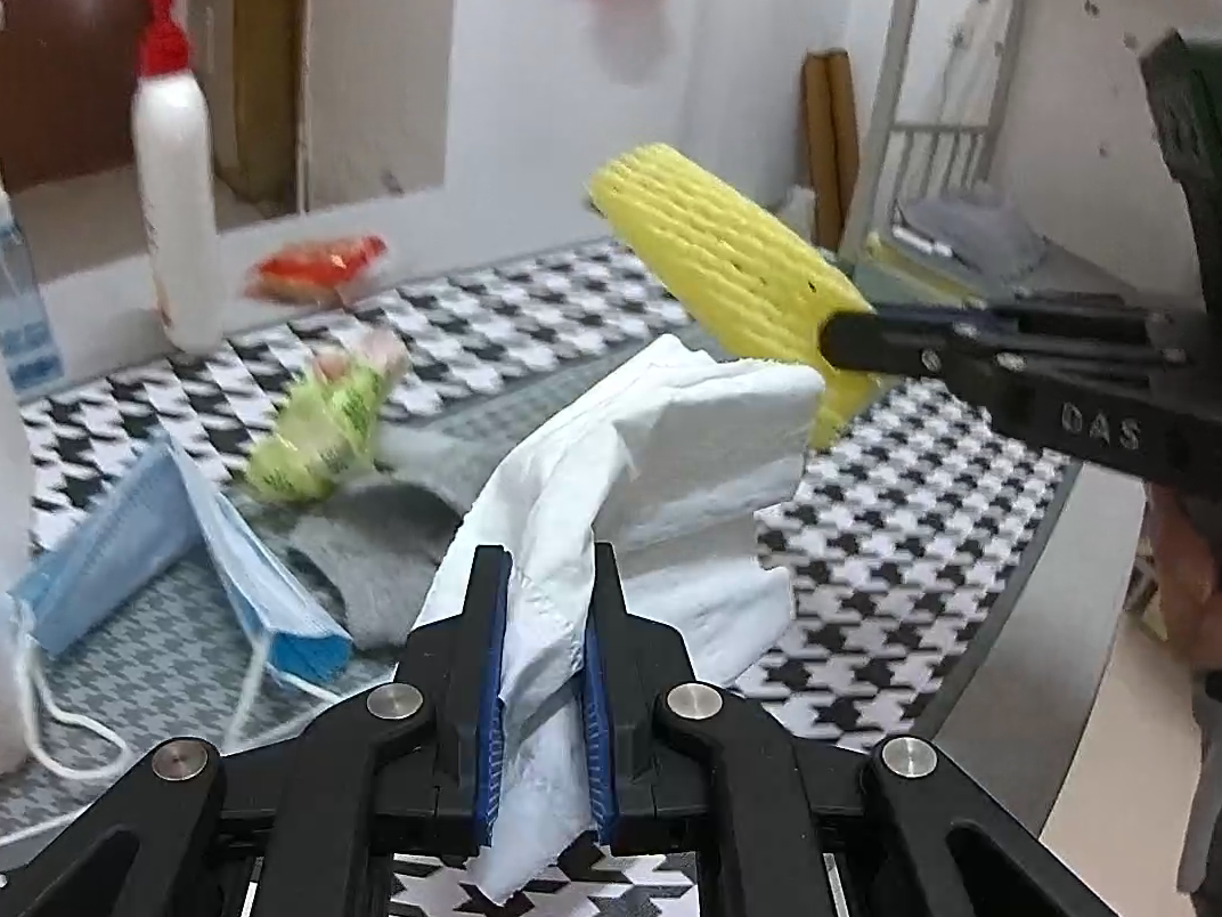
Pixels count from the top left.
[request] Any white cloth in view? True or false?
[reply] True
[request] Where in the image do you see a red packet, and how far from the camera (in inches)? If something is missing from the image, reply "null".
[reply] <319, 269>, 15.8 inches
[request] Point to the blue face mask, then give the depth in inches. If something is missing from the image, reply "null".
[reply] <113, 544>, 7.8 inches
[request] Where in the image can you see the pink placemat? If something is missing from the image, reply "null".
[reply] null
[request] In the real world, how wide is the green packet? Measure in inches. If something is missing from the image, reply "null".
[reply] Around 1.6 inches
